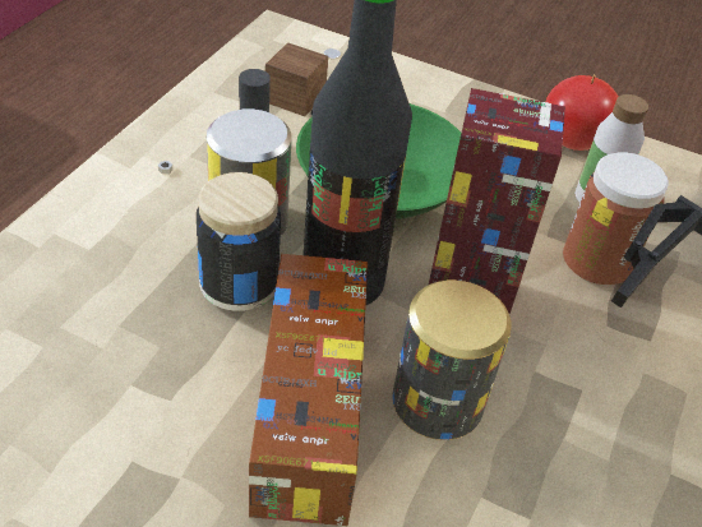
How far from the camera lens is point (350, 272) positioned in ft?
2.277

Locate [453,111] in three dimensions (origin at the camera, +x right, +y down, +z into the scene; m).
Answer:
(0.117, -0.173, 0.987)

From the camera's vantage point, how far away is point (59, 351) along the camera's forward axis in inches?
27.71

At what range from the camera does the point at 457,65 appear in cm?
235.3

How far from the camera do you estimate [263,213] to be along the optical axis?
26.92 inches

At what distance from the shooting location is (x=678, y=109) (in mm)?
2295

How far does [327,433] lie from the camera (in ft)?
1.924

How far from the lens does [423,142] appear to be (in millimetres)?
907

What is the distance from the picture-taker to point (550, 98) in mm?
927

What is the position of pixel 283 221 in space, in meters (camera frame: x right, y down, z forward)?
(-0.062, -0.039, 0.806)

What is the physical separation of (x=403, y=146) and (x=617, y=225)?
8.67 inches

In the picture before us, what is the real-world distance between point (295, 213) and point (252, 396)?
220mm

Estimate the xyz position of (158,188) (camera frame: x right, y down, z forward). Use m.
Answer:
(-0.190, -0.075, 0.853)

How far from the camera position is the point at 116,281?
763mm

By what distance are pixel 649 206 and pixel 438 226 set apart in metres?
0.201
